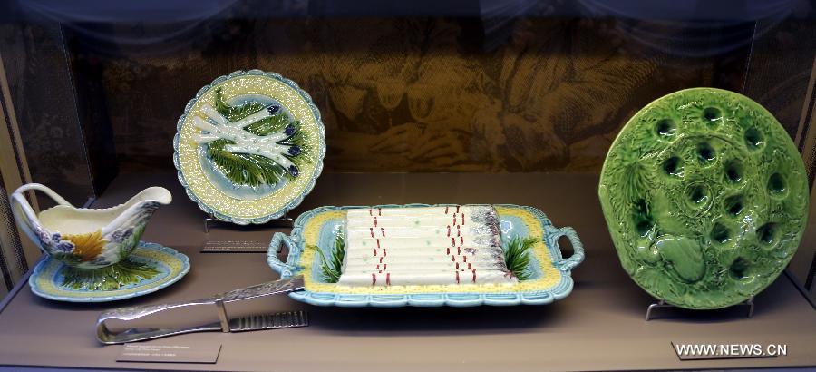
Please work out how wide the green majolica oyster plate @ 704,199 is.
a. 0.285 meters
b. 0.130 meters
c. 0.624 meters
a
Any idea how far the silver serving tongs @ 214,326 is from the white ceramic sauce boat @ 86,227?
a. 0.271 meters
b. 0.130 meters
a
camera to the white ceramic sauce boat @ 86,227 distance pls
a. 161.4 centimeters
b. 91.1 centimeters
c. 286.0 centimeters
a
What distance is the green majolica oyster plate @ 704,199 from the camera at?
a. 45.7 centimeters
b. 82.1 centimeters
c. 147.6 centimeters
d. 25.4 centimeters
c
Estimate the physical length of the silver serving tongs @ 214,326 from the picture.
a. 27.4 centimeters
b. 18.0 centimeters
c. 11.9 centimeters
a
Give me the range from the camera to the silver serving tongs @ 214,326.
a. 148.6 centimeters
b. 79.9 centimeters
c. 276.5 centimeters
a
